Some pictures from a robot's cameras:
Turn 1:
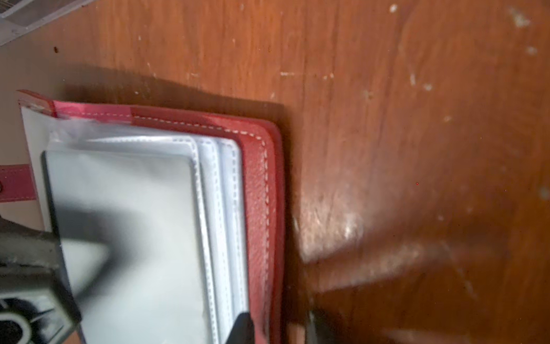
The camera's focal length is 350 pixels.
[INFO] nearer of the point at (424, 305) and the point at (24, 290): The point at (424, 305)
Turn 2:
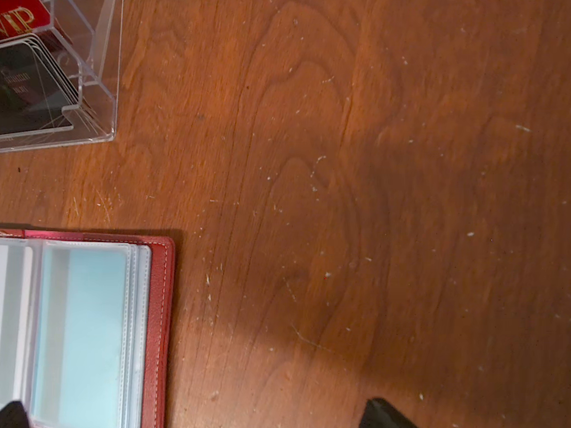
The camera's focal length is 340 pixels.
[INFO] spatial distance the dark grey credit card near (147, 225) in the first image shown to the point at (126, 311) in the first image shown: 0.035 meters
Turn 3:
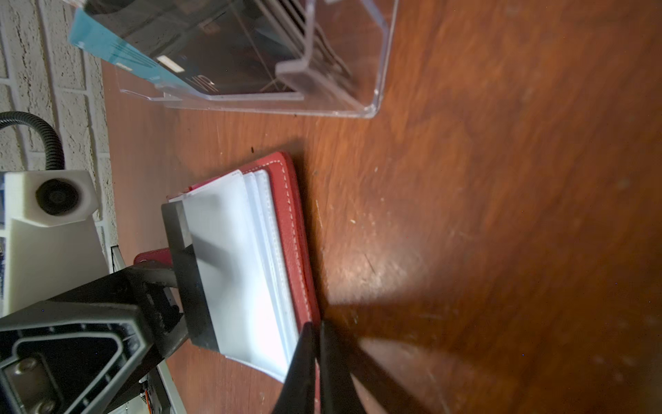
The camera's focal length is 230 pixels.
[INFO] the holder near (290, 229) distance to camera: 0.093 meters
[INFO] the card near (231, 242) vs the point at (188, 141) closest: The card near (231, 242)
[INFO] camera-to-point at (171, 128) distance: 0.194 meters
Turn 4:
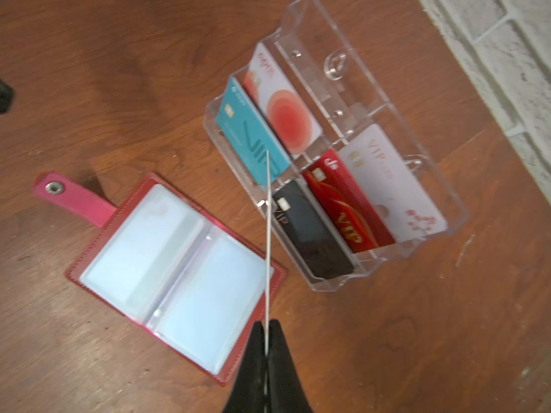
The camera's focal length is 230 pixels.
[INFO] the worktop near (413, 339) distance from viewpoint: 0.258 meters
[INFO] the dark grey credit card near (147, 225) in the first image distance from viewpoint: 0.109 meters
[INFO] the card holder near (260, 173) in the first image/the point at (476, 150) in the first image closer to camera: The point at (476, 150) in the first image
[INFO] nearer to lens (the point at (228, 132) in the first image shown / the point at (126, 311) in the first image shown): The point at (228, 132) in the first image shown
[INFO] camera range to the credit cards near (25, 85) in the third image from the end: 0.144 meters
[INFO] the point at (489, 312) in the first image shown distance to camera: 0.071 meters
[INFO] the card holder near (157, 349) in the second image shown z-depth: 0.154 meters
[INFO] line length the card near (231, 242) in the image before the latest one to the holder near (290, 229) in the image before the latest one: 0.039 meters
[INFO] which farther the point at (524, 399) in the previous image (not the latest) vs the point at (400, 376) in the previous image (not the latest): The point at (400, 376) in the previous image (not the latest)
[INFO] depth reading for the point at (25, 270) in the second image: 0.162 meters
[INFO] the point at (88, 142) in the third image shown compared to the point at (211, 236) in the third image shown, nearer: The point at (211, 236) in the third image shown
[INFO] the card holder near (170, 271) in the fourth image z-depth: 0.199 meters
